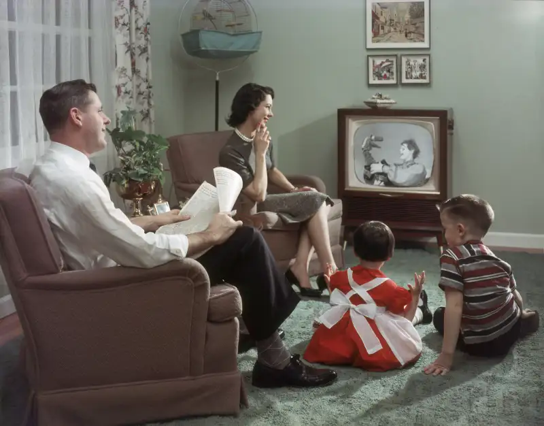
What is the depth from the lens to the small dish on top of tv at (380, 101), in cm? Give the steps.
Edge pixels: (363, 102), (396, 102)
Real size across the view ≈ 19.3 cm
Apparent size = 396 - 363 = 33 px
Focal length ≈ 700 px
Distance = focal length · real size / apparent size = 700 · 19.3 / 33 = 409.4 cm
